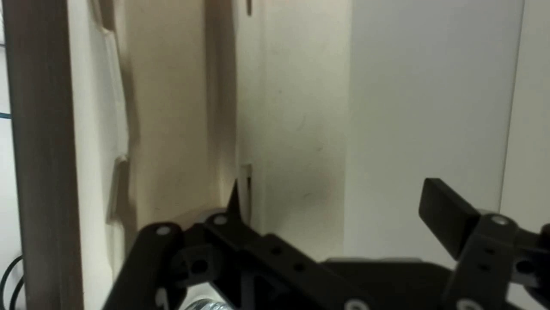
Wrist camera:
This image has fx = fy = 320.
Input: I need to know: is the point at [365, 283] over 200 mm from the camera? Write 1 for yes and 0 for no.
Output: 0
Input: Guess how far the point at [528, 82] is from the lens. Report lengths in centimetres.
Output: 30.2 cm
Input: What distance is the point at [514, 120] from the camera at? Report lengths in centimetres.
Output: 31.4 cm
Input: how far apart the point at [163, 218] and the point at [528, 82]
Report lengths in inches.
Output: 13.6 in
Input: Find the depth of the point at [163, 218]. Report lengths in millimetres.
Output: 149 mm
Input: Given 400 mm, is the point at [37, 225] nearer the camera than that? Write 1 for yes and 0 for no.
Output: 1
